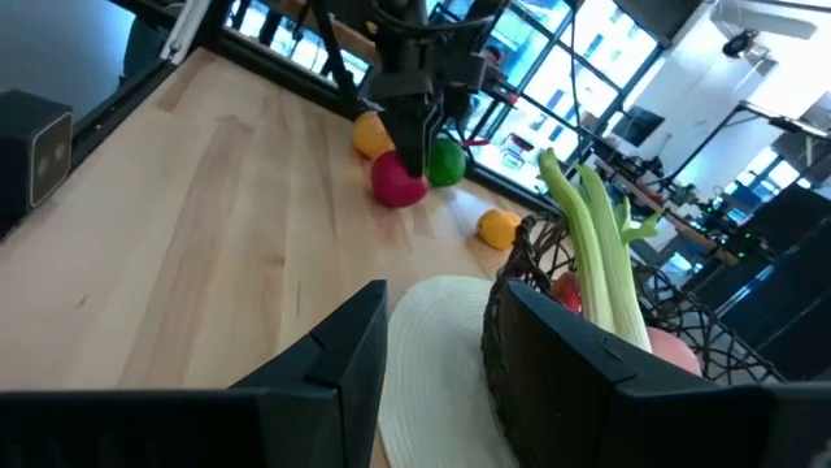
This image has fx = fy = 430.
Estimate the distance between the camera and the celery stalk at column 564, row 190.
=> 39.4 centimeters
can u tell if the celery stalk at column 564, row 190 is left or right of gripper
=> Right
